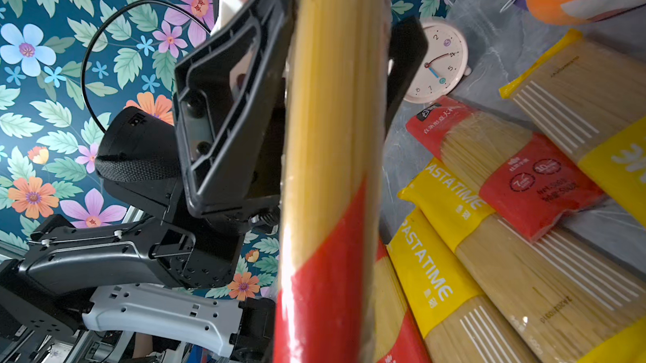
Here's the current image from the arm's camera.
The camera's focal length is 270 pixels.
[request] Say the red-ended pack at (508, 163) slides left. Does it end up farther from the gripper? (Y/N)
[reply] N.
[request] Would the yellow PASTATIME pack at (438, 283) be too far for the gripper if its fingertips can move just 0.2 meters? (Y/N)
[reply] Y.
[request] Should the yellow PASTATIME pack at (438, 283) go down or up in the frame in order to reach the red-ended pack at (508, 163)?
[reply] Up.
